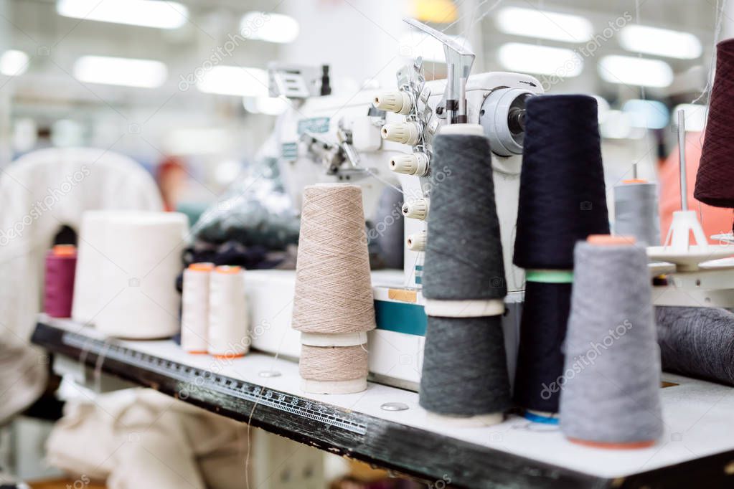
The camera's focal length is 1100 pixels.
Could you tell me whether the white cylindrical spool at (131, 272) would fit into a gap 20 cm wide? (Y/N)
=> Y
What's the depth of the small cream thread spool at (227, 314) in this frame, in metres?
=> Somewhere near 1.405 m.
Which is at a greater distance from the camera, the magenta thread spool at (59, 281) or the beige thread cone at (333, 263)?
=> The farther one is the magenta thread spool.
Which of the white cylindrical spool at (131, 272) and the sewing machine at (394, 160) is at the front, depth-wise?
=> The sewing machine.
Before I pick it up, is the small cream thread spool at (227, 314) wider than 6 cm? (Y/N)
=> N
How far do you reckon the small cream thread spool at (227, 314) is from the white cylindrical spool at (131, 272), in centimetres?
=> The distance is about 22.9 cm.
